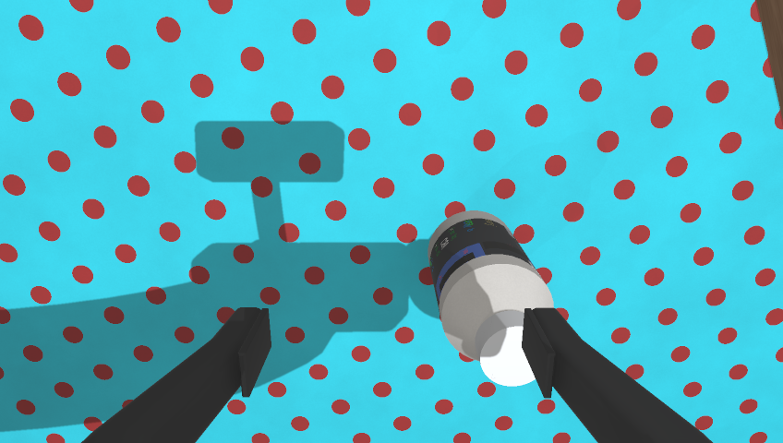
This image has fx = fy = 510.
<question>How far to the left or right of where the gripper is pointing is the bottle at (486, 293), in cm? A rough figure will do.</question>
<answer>Right: 4 centimetres</answer>
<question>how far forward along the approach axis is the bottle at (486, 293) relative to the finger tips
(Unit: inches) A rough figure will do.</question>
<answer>3 inches</answer>
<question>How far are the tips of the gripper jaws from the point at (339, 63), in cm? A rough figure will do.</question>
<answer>18 centimetres</answer>
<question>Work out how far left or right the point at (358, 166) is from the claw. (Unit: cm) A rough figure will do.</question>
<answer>Left: 2 centimetres</answer>
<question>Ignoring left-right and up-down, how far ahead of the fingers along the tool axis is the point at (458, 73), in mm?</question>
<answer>154 millimetres</answer>
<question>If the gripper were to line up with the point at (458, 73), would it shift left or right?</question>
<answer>Right</answer>
